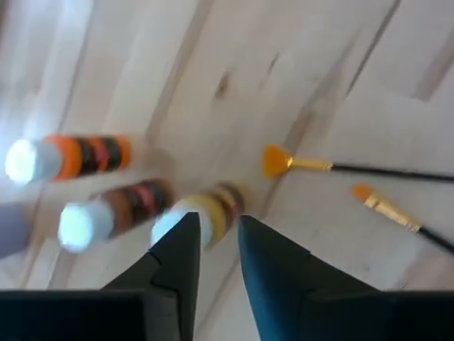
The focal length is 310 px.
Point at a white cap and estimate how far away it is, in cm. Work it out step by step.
Pixel: (86, 225)
Edges: (59, 230), (114, 222)
Size in pixels = √((114 − 59)² + (230 − 222)²) = 56 px
Physical size ≈ 3.3 cm
Depth = focal length × physical size / size in pixels = 310 × 3.3 / 56 = 18.3 cm
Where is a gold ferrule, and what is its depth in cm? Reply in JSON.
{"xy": [375, 202], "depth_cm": 20.5}
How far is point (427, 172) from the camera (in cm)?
19.4
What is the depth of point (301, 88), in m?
0.217
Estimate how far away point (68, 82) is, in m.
0.296
